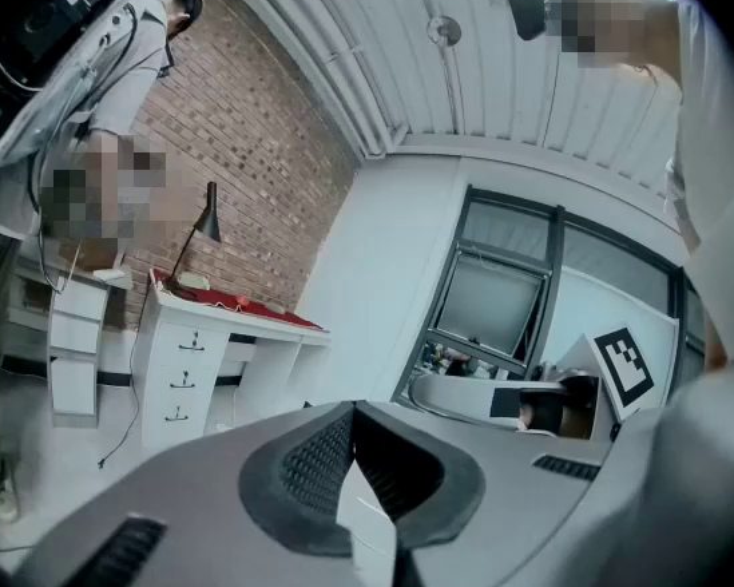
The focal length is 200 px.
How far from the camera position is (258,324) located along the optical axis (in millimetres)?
927

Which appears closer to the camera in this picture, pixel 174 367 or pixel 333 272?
pixel 174 367

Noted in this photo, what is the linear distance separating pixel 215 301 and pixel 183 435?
70.8cm

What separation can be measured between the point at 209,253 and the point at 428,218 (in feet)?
5.46

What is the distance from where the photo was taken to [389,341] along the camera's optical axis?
4.839ft

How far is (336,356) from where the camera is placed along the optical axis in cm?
157.6

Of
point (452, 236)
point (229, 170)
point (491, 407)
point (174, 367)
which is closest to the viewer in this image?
point (491, 407)

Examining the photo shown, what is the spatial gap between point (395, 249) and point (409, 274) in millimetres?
264

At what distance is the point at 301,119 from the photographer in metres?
1.29

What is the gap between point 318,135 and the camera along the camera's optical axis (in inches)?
58.57

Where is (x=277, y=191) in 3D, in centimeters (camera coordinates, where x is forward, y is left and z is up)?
(136.2, 66.4, 77.7)

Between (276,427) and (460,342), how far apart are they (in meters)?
1.89

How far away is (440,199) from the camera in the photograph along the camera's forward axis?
1.66m

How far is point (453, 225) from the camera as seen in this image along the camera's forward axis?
1.56 metres

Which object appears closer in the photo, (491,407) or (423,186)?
(491,407)

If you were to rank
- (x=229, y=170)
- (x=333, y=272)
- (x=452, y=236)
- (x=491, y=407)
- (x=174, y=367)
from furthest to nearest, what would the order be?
(x=333, y=272)
(x=452, y=236)
(x=229, y=170)
(x=174, y=367)
(x=491, y=407)

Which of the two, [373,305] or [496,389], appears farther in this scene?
[373,305]

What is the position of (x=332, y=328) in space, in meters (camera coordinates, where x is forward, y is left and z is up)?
(1.664, 0.290, -0.292)

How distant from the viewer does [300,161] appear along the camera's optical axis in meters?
1.43

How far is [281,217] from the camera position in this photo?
1.47 m

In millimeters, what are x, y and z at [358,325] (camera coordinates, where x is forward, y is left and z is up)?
(1589, 62, -255)

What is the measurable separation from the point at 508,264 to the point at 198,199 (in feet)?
7.71

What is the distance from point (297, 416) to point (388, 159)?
8.117ft
